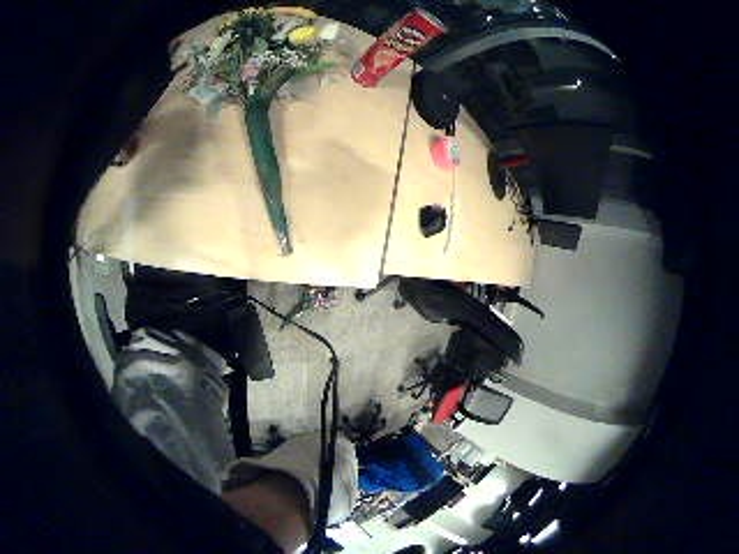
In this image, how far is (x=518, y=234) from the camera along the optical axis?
0.81 metres

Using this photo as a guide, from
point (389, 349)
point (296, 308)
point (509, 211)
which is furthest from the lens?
point (389, 349)

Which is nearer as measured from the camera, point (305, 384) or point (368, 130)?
point (368, 130)

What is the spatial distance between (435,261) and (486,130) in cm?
79.0

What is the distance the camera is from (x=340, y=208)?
319 millimetres

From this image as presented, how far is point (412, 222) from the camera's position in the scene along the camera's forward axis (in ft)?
1.37

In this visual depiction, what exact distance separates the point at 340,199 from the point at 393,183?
5.16 inches

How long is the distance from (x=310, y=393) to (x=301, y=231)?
57.69 inches

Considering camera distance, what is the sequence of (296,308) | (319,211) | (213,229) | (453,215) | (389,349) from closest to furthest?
(213,229)
(319,211)
(453,215)
(296,308)
(389,349)

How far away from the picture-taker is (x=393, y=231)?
1.284 ft

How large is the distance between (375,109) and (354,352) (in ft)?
5.04

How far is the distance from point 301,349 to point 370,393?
899 mm

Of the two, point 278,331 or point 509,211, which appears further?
point 278,331

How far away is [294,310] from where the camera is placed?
3.315 feet

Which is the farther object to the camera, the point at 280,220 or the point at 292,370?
the point at 292,370

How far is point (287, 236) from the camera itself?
0.860 ft

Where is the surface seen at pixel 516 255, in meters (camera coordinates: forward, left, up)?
(0.781, -0.754, -0.014)

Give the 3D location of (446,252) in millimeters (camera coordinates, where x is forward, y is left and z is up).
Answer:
(485, -209, -1)

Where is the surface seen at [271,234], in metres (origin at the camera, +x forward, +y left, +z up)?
(0.256, 0.159, 0.029)

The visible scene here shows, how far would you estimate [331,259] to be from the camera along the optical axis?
1.030 feet

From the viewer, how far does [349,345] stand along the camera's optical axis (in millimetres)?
1324

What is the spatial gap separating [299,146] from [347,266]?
0.24m

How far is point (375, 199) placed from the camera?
0.35 meters
